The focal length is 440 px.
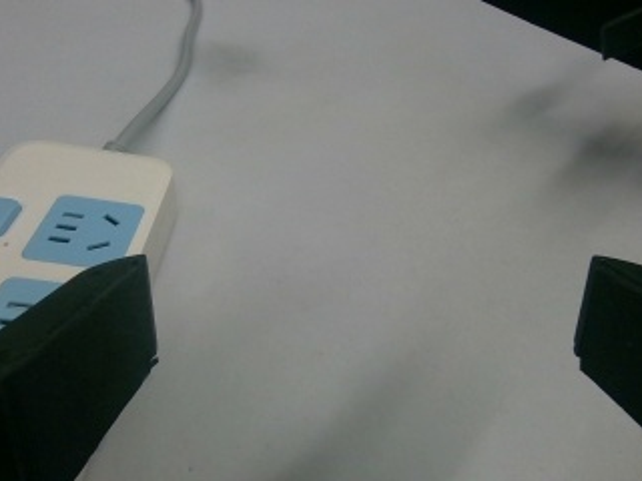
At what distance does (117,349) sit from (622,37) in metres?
0.361

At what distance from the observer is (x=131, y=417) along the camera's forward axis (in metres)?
0.157

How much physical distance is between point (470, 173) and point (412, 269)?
4.07 inches

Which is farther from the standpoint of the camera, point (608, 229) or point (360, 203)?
point (608, 229)

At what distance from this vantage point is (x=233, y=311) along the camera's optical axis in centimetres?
19.2

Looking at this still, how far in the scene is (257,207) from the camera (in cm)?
23.5

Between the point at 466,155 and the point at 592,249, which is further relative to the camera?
the point at 466,155

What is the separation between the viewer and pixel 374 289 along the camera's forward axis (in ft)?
0.699

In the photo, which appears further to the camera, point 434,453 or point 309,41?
point 309,41

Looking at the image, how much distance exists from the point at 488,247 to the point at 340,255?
3.48 inches

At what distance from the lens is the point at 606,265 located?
7.8 centimetres

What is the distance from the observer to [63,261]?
0.160 m

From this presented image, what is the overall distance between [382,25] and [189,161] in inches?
11.06

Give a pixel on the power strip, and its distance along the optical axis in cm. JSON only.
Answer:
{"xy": [41, 241], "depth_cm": 16.3}

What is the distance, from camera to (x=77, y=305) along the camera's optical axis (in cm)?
6.7

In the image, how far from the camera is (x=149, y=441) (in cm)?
15.3

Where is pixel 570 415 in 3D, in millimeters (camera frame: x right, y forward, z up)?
(108, 186, -76)

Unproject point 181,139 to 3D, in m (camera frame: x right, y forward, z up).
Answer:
(-0.084, 0.262, 0.061)
